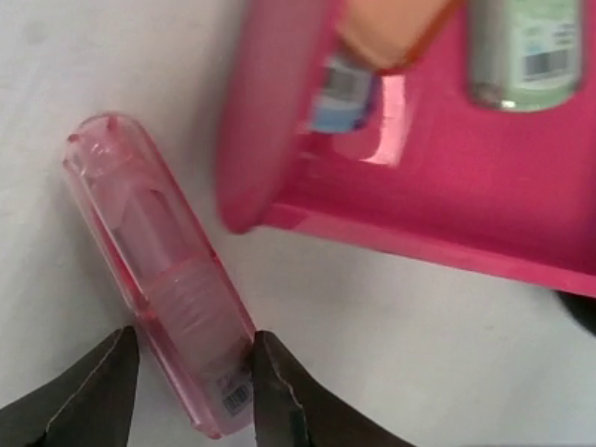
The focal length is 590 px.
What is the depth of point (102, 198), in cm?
12.9
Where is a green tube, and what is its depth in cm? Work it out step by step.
Position in the image: (529, 18)
Opposite edges: (467, 11), (581, 13)
Apparent size = √((581 - 467)² + (13 - 11)²) = 114 px
Actual size ≈ 2.6 cm
Distance from the camera = focal length × actual size / apparent size = 590 × 2.6 / 114 = 13.5 cm
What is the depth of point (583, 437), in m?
0.214
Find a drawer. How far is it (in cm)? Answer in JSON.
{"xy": [455, 212], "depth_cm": 16.1}
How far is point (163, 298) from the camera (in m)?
0.133
